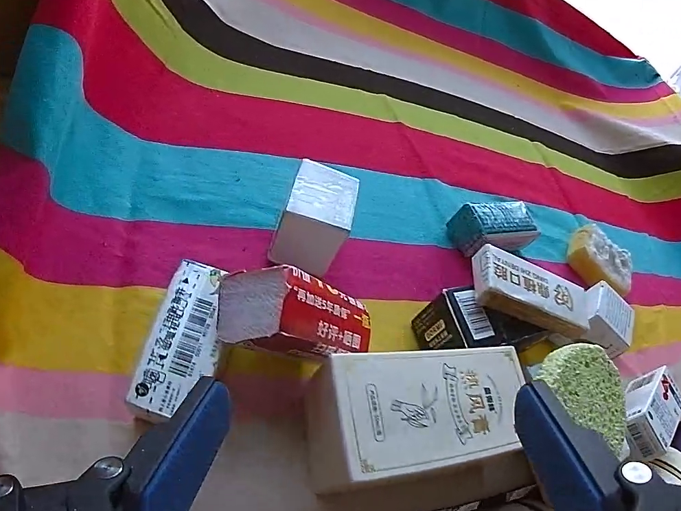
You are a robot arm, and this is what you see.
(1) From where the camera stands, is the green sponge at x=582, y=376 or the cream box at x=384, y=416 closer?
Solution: The cream box sits closer.
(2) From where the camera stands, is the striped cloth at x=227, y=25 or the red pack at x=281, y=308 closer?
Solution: The red pack sits closer.
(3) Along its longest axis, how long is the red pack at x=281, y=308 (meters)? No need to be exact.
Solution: Around 0.07 meters long.
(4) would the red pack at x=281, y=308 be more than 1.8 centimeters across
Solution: yes
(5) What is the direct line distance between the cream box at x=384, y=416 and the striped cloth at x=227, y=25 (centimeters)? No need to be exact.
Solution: It comes to 34 centimeters.
